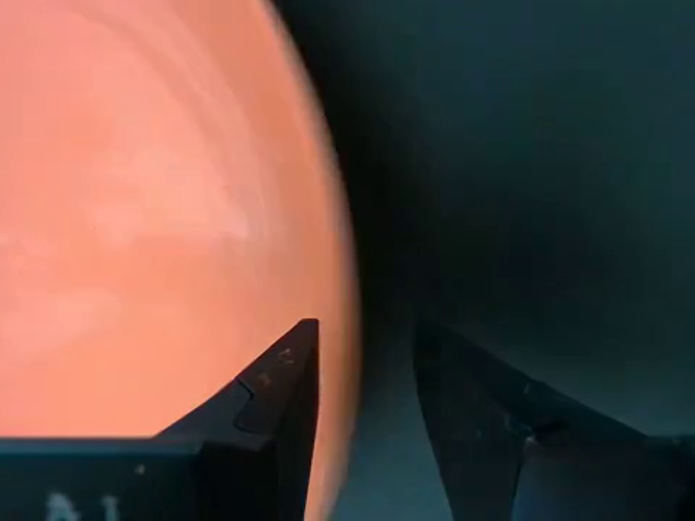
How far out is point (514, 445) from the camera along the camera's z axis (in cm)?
6.3

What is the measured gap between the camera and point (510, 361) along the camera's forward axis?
11.6 centimetres

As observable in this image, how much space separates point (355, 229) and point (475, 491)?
0.226 ft

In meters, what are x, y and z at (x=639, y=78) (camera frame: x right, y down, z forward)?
(0.059, -0.037, 0.096)

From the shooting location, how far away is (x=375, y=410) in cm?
13.1

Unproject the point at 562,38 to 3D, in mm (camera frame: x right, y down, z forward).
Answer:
(45, -47, 100)

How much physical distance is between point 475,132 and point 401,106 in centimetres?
1.9

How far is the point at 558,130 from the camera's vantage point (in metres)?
0.103

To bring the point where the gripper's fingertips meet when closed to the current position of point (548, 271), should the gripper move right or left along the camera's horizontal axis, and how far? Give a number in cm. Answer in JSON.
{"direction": "right", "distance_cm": 4.0}

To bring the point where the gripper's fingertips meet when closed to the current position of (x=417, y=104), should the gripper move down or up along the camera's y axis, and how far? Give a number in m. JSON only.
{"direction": "up", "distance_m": 0.057}

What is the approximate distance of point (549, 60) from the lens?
0.101 meters

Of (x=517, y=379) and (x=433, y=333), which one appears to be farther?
(x=433, y=333)

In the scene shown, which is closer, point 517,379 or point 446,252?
point 517,379

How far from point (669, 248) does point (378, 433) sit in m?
0.085

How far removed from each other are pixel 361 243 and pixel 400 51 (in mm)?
48

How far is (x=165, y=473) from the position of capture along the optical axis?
3.4 centimetres

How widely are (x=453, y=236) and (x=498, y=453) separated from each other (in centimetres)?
5.9

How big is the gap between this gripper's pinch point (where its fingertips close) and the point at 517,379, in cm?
4.1

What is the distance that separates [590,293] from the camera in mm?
107

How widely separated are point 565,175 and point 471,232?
0.077 ft

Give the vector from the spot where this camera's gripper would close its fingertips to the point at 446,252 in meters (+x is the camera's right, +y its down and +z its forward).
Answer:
(0.019, -0.022, 0.007)

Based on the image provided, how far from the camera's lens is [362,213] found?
0.401 feet

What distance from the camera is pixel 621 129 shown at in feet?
0.325

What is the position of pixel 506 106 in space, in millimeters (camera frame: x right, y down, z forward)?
(35, -34, 106)

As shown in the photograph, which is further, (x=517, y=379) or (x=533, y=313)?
(x=533, y=313)
